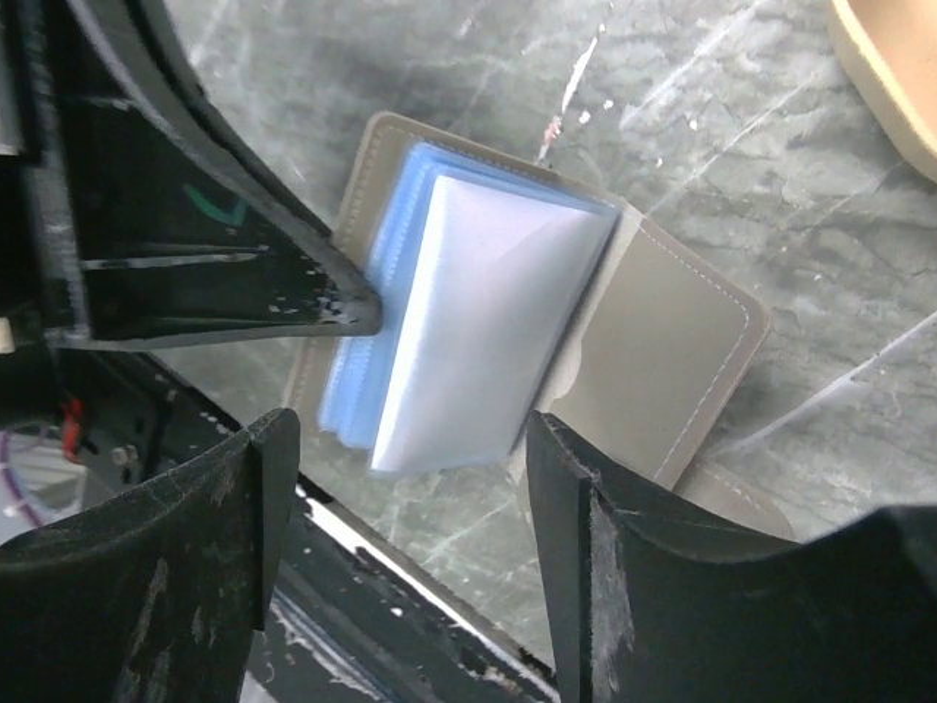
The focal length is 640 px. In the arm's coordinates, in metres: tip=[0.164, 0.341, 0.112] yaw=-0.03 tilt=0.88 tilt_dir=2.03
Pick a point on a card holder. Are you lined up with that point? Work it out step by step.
Card holder: pixel (668, 328)
Spot straight below the gripper: (551, 372)
Gap right in the image: about 0.039 m
Gap up in the image: about 0.017 m
Image right, in the arm's axes = (cos(yaw), sin(yaw)) = (cos(-0.03), sin(-0.03)) = (1.000, -0.030)
Image up, in the arm's axes = (-sin(yaw), cos(yaw)) = (0.030, 1.000)
Move = gap right * image right + gap up * image up = 0.039 * (1.000, -0.030) + 0.017 * (0.030, 1.000) = (0.040, 0.016) m
New position = tip + move = (0.164, 0.341) + (0.040, 0.016) = (0.204, 0.357) m
Length of the move = sqrt(0.040^2 + 0.016^2) = 0.043 m
Lined up (within 0.02 m)? 0.043 >= 0.02, so no
